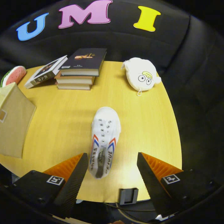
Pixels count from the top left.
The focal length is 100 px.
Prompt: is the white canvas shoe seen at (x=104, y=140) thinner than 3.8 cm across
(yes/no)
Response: No

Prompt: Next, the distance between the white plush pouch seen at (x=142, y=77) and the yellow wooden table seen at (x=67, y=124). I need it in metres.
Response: Just about 0.364 m.

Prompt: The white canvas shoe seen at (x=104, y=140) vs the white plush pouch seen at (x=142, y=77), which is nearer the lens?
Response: Should be the white canvas shoe.

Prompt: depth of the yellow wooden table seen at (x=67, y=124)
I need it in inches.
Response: Around 13.5 in.

